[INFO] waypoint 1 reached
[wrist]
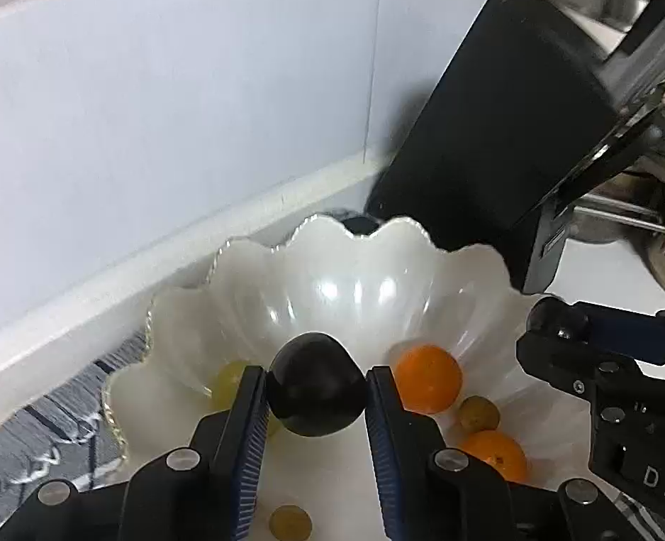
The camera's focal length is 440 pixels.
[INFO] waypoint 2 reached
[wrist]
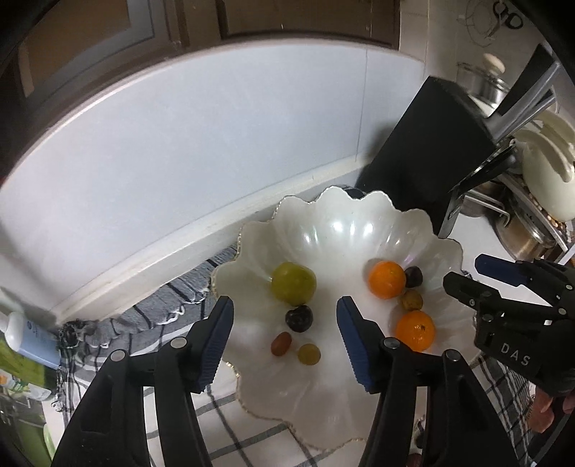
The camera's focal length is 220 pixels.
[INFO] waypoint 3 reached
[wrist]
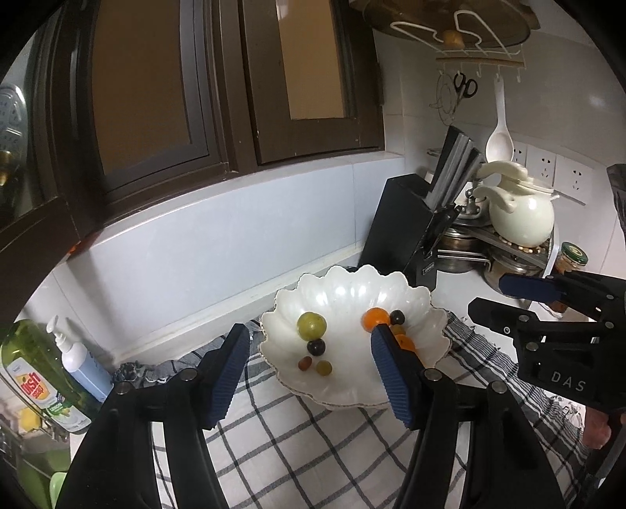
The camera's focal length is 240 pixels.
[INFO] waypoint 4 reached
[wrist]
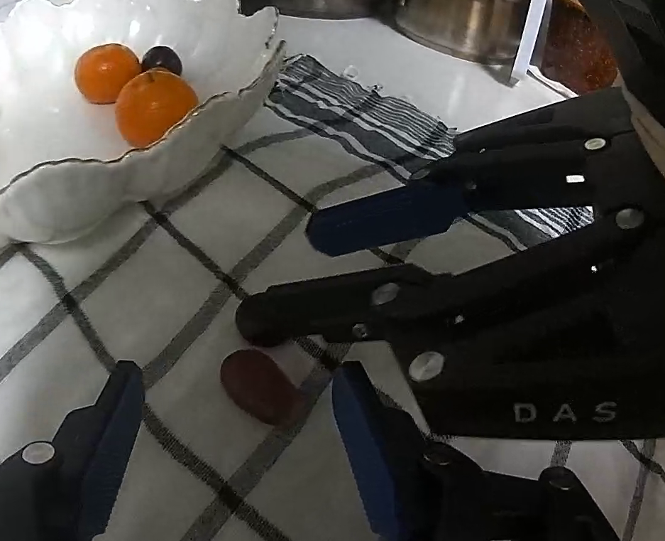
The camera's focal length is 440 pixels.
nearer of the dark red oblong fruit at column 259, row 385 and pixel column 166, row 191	The dark red oblong fruit at column 259, row 385.
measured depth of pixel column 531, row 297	8 centimetres.
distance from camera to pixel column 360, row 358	17 centimetres.
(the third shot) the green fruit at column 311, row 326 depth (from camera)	37 centimetres.
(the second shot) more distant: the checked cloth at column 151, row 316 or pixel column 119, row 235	The checked cloth at column 151, row 316.
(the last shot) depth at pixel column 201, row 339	16 centimetres.
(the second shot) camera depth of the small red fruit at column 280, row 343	20 centimetres.
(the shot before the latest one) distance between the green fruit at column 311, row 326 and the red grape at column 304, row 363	6 centimetres.
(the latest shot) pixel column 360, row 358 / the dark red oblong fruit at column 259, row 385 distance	4 centimetres.
